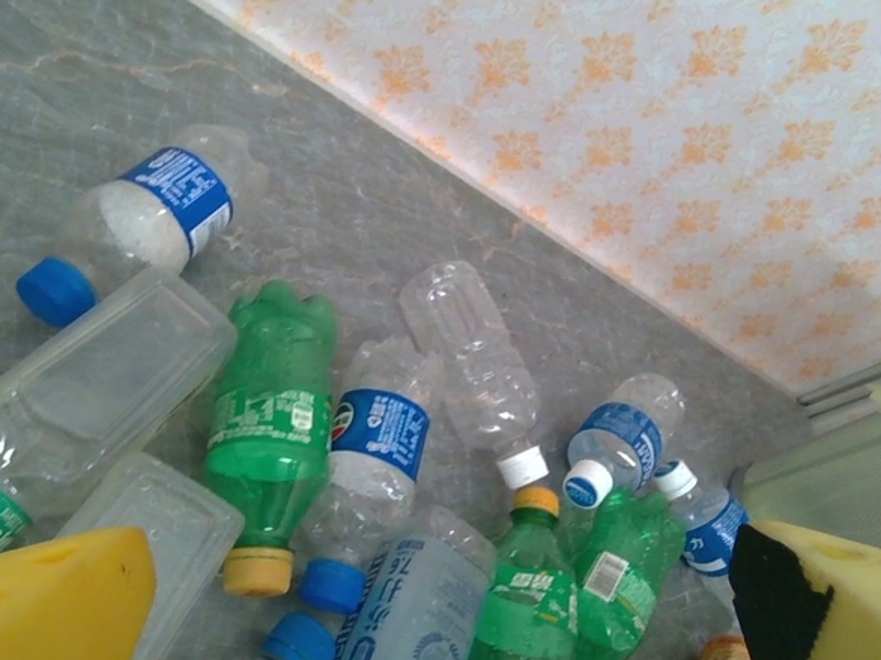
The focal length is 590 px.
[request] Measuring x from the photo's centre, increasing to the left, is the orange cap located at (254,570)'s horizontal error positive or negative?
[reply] positive
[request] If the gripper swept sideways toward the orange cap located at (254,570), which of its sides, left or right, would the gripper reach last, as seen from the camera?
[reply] left
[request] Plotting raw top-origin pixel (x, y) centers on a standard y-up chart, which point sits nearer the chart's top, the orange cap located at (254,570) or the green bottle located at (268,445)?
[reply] the orange cap
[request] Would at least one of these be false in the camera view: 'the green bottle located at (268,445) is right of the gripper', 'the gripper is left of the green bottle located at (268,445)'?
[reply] yes
